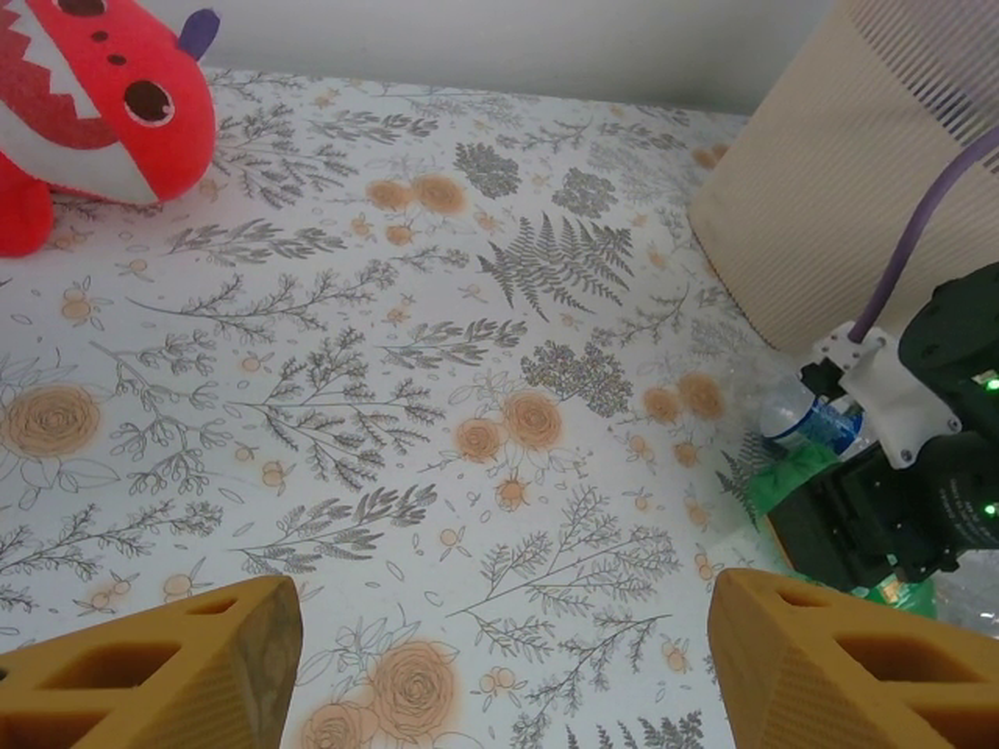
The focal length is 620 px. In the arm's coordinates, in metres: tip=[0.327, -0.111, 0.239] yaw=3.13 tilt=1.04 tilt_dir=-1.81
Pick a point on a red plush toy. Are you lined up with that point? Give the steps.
Red plush toy: at (105, 97)
Spot straight below the gripper: (330, 705)
Gap right in the image ≈ -0.157 m
Gap up in the image ≈ 0.263 m
Image right, in the arm's axes = (cos(yaw), sin(yaw)) = (cos(3.13), sin(3.13)) = (-1.000, 0.012)
Image up, in the arm's axes = (-sin(yaw), cos(yaw)) = (-0.012, -1.000)
Move = gap right × image right + gap up × image up = -0.157 × (-1.000, 0.012) + 0.263 × (-0.012, -1.000) = (0.154, -0.265) m
Target = tip + move = (0.327, -0.111) + (0.154, -0.265) = (0.481, -0.376) m
Distance to move = √(0.154² + (-0.265)²) = 0.306 m
Lined up (within 0.02 m)? 0.306 ≥ 0.02, so no
